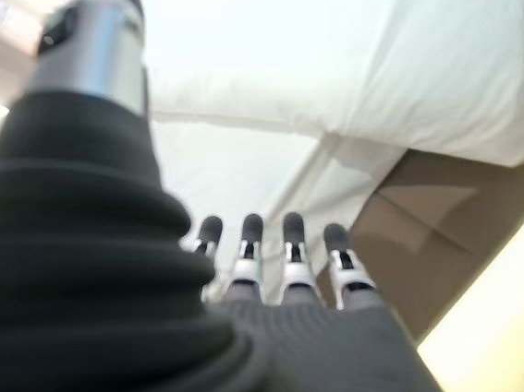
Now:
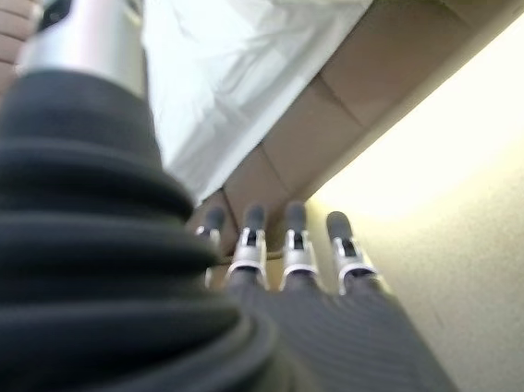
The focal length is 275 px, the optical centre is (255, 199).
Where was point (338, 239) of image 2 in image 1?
moved
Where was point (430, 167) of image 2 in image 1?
[461, 382]
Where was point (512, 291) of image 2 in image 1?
out of view
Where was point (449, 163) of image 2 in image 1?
[483, 379]
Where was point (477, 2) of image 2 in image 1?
[471, 227]
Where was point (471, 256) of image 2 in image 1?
out of view
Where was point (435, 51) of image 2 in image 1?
[439, 273]
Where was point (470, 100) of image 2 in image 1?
[484, 302]
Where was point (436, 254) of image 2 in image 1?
out of view
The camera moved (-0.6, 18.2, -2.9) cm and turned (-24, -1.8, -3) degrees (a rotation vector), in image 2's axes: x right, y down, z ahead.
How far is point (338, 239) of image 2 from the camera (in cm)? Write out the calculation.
Match in image 1: it moved, so can't triangulate
Depth: about 16.2 cm
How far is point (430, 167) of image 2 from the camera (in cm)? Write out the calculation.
Match in image 1: (461, 382)
Lens distortion: small
Without the rotation = (461, 382) rotated by (24, 1.8, 3) degrees = (434, 256)
Parallax in y = 256 - 167 = 89 px
Pixels from centre = 256 - 199 = 57 px
Depth = (focal length * move down - pixels from centre * move ahead) / parallax = (275 * 18.2 - 57 * (-2.9)) / 89 = (5005 - (-165.3)) / 89 = 5170.3 / 89 = 58.1 cm
